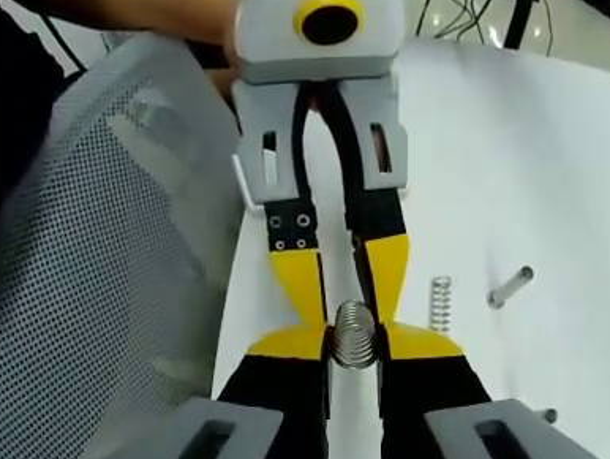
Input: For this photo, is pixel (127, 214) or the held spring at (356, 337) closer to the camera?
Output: the held spring at (356, 337)
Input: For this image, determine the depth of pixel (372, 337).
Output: 0.119 metres
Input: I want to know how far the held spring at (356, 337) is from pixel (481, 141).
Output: 0.317 metres
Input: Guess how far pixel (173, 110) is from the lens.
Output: 0.264 metres
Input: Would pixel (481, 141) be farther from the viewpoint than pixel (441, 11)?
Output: no
